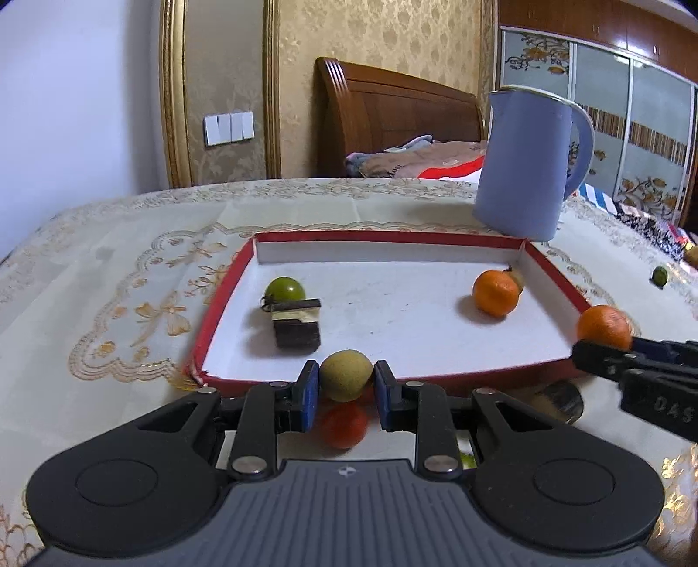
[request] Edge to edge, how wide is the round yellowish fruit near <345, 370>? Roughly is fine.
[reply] Maybe 22 millimeters.
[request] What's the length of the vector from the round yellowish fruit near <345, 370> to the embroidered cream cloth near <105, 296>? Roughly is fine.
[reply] Roughly 305 millimeters in a straight line.
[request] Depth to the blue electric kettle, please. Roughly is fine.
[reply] Looks like 418 millimeters.
